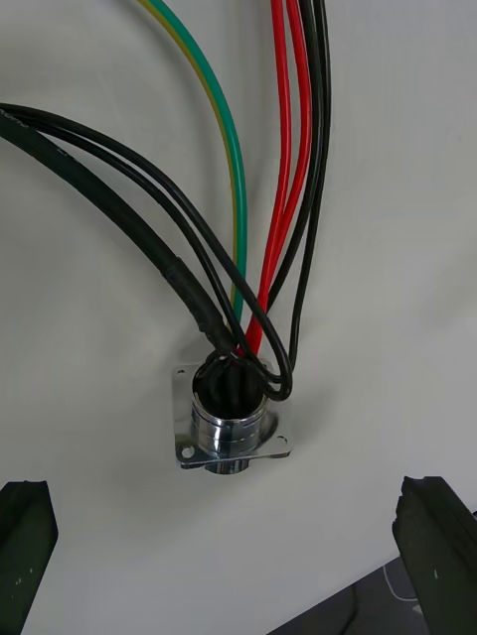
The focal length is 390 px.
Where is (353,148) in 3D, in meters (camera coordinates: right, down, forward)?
(0.032, -0.046, 0.106)

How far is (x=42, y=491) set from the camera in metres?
0.098

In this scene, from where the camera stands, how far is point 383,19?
0.093m

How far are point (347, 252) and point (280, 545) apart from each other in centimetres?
13.4

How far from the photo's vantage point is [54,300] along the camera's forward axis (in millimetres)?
117

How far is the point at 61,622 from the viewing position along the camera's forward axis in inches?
7.18

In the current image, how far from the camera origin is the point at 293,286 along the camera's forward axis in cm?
12.3

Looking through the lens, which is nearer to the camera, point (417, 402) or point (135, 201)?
point (135, 201)

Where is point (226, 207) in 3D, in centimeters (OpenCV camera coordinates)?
(-0.3, -3.1, 11.0)

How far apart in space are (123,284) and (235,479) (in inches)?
3.52

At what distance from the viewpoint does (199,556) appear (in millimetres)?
171

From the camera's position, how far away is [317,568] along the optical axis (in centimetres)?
18.1

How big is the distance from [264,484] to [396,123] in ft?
0.440

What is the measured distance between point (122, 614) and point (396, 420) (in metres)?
0.158

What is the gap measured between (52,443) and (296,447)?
0.090m

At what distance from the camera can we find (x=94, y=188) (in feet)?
0.263

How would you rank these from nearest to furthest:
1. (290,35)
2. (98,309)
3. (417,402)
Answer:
(290,35) → (98,309) → (417,402)

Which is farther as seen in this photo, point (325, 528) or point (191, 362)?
point (325, 528)

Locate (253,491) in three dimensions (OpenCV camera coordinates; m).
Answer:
(0.008, 0.071, 0.157)

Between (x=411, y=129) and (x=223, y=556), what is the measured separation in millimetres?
180

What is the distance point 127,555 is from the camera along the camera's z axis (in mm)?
167

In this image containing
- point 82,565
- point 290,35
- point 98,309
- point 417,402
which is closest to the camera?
point 290,35

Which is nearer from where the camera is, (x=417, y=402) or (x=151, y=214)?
(x=151, y=214)
